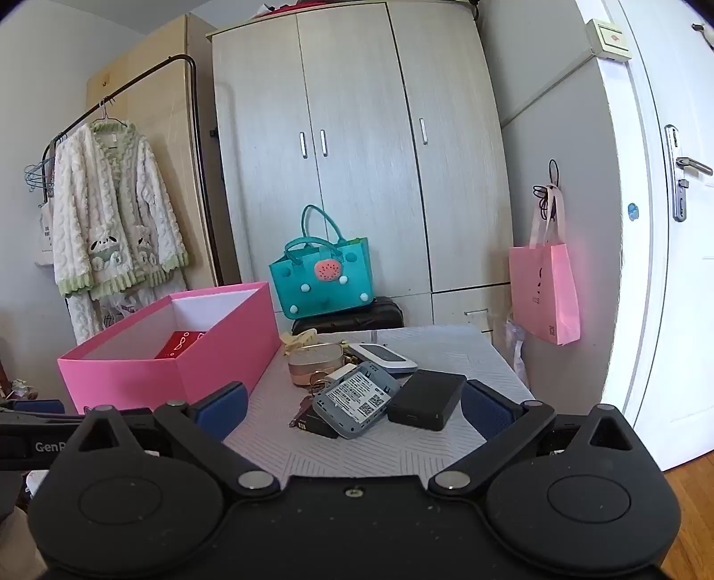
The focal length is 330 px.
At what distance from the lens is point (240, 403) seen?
0.116 m

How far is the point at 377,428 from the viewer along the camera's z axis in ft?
1.035

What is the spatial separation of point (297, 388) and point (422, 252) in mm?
915

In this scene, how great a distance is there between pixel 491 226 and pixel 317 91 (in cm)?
82.7

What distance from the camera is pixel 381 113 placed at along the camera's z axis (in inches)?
41.34

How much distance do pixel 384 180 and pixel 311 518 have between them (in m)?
1.194

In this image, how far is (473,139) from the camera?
107.2cm

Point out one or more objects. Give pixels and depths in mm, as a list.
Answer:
- table [357, 446]: 292 mm
- rose-gold case [315, 359]: 415 mm
- teal bag [324, 277]: 1024 mm
- wardrobe [357, 134]: 1076 mm
- black box [426, 399]: 318 mm
- grey router [355, 399]: 337 mm

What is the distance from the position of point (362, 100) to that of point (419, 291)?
75.4 cm

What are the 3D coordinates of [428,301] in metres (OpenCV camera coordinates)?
(0.288, -0.028, 1.261)

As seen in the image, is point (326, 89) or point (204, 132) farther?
point (204, 132)

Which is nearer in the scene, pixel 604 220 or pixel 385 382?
pixel 385 382

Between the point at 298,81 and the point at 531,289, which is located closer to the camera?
the point at 531,289

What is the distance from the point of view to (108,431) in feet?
0.219

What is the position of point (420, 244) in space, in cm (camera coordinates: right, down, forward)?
(24.4, -23.9, 119.6)

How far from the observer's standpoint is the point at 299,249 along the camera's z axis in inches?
47.04

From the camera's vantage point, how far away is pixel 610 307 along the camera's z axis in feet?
1.970

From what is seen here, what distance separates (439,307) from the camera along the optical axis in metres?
1.270
